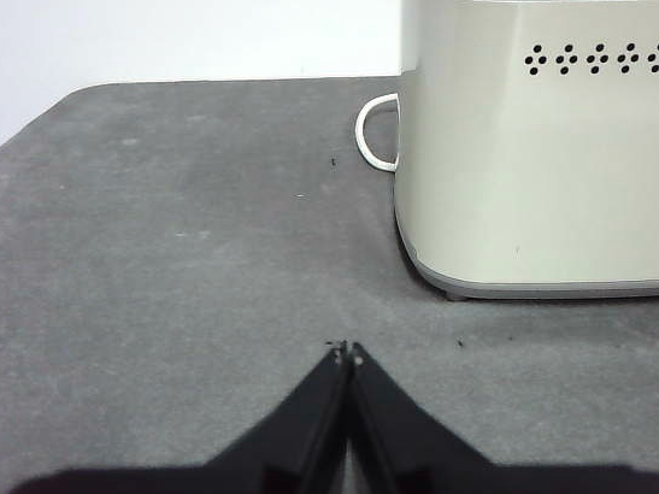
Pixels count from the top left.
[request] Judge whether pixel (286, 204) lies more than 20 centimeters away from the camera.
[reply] Yep.
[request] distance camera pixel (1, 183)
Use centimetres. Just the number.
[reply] 50.3
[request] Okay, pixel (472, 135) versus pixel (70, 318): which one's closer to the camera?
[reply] pixel (472, 135)
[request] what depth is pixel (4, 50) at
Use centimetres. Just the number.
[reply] 72.2
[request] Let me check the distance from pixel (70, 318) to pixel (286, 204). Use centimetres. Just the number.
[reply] 18.1
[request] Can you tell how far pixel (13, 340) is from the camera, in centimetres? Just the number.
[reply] 32.2
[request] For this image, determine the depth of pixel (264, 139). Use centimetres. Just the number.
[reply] 57.0
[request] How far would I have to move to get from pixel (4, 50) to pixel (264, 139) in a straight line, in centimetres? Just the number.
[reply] 40.8
